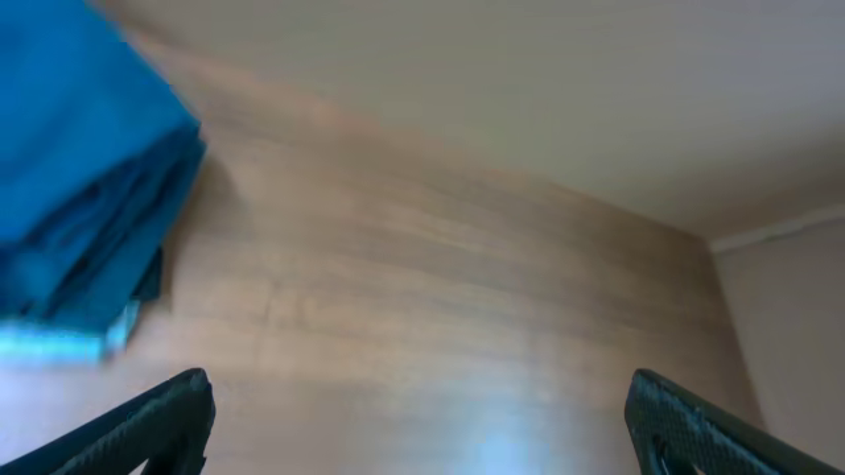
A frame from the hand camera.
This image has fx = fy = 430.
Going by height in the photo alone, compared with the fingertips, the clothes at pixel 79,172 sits higher.
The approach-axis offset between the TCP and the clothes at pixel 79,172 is 226 mm.
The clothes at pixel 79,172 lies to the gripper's left.
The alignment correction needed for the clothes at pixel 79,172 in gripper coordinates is 250 mm to the left and 20 mm down.
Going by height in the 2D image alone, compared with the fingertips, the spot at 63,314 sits higher.
